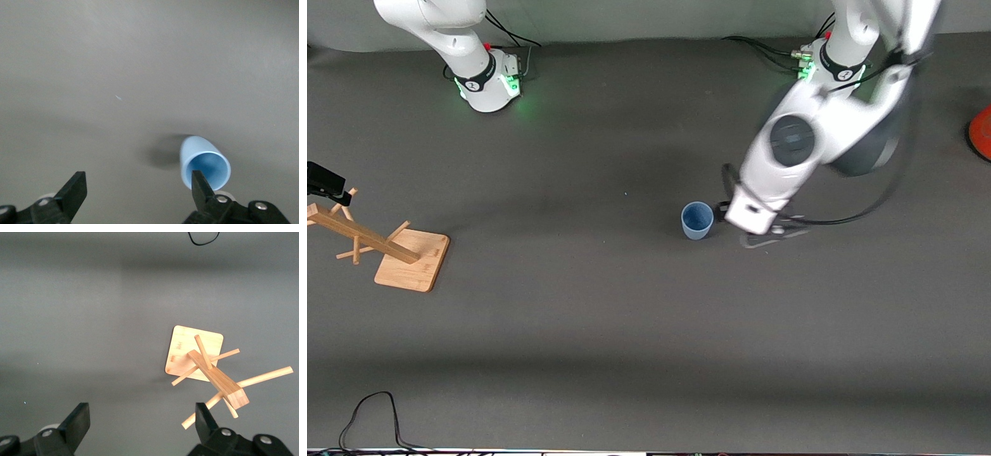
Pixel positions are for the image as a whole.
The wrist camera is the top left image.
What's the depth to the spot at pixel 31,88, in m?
0.385
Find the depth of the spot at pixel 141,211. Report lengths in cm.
44.9
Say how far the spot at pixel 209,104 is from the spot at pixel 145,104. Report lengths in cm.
13.5
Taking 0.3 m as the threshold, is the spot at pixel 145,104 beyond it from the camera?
Yes.
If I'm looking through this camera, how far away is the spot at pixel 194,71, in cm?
36.6
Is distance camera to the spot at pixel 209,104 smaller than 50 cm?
Yes.
